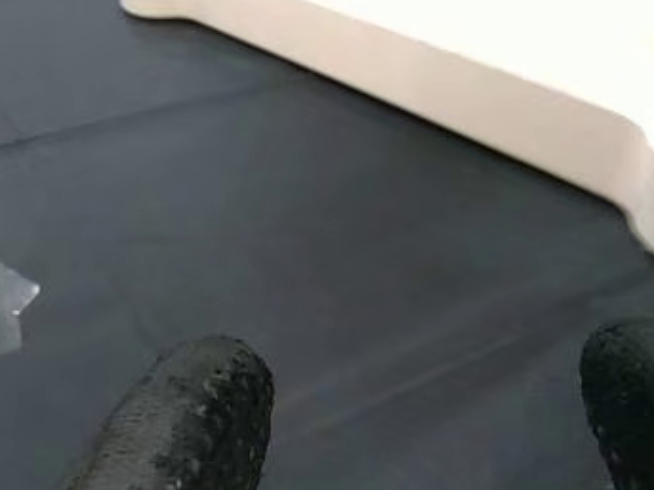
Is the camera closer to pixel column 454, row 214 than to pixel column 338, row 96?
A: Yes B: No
A
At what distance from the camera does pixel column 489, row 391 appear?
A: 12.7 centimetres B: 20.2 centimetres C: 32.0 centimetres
B
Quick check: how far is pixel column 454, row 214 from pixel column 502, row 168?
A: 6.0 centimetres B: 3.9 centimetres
B
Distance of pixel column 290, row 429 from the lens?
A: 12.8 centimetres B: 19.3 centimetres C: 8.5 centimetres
B
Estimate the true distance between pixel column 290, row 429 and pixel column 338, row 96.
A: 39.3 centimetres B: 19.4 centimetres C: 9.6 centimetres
B
